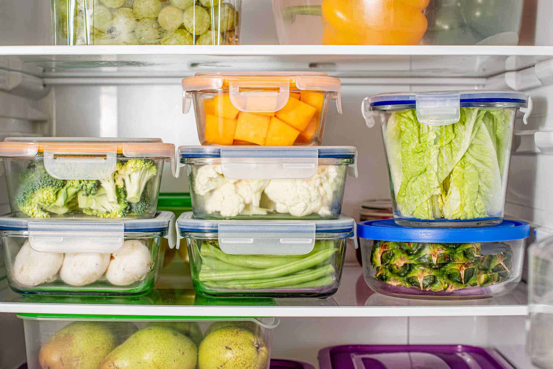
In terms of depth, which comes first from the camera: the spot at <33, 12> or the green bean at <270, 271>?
the green bean at <270, 271>

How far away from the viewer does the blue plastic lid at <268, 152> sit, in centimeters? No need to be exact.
71 cm

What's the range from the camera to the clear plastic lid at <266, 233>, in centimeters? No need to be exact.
71 cm

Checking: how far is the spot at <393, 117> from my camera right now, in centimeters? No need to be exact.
73 cm

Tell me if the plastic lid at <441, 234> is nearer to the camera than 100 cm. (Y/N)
Y

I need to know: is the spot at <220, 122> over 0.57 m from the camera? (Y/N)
Y

